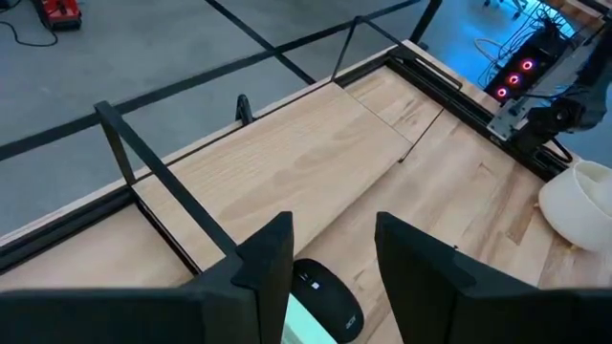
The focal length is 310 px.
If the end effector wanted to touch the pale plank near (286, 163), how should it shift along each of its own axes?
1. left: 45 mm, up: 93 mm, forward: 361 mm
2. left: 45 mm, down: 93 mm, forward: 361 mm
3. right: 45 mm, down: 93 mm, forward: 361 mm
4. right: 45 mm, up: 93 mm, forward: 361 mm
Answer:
2.
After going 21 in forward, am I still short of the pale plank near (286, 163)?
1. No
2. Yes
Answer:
1.
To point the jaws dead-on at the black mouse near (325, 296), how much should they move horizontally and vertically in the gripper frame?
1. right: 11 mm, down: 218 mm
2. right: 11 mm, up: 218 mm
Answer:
1.
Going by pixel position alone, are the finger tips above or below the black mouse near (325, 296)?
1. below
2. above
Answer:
2.
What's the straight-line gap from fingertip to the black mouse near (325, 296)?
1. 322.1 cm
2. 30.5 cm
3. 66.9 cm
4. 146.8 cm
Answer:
2.
